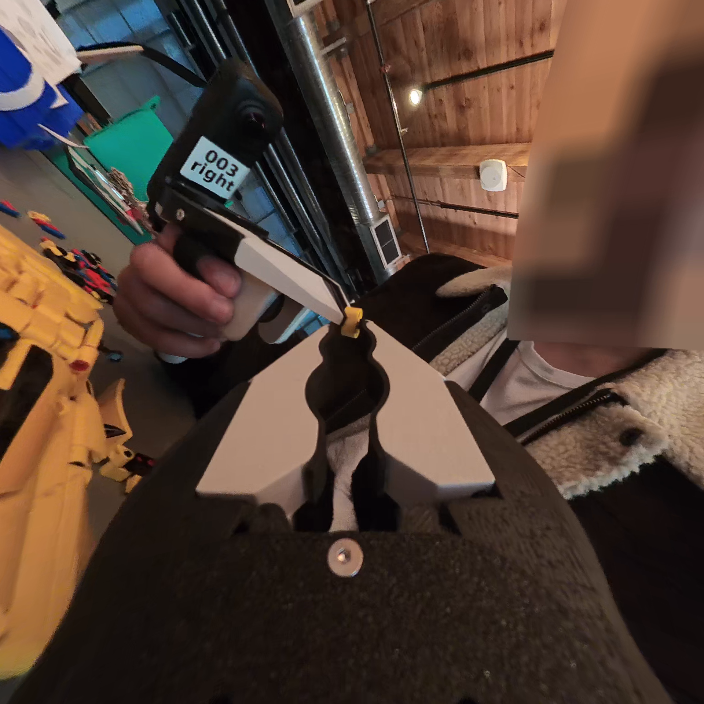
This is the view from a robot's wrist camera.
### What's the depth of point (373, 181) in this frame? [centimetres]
440.5

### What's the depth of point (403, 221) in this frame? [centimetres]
473.0

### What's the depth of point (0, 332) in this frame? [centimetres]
8.7

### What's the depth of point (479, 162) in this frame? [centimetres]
265.8

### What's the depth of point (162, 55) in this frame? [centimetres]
108.5

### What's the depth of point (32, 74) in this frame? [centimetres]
27.7

